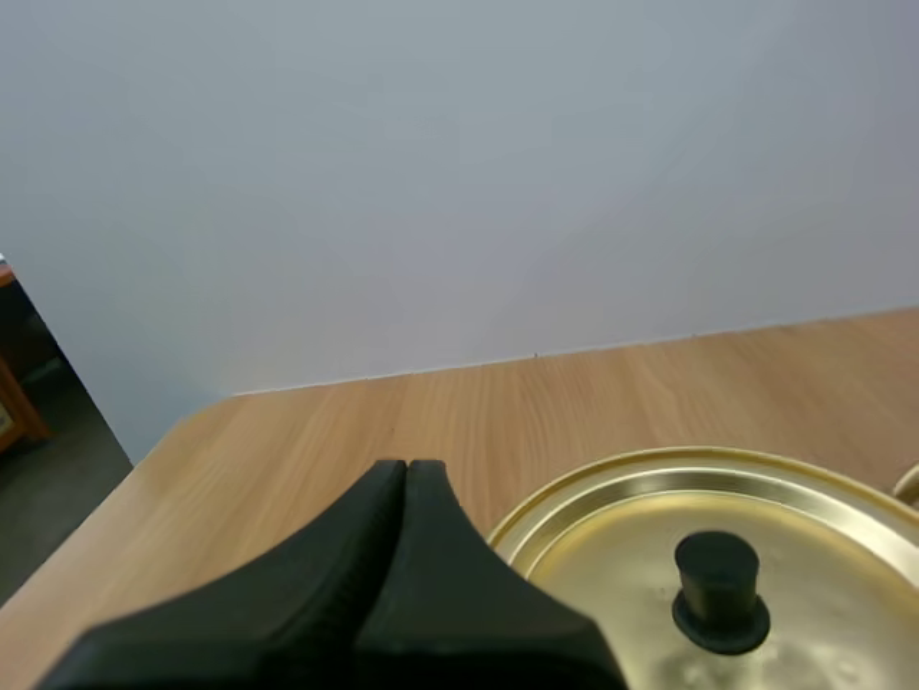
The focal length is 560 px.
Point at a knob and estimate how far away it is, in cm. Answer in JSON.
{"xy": [717, 588], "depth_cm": 15.6}
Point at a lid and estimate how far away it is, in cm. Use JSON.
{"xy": [633, 555], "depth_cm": 21.0}
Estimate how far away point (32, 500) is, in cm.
158.3
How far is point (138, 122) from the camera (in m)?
0.42
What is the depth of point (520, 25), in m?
0.38
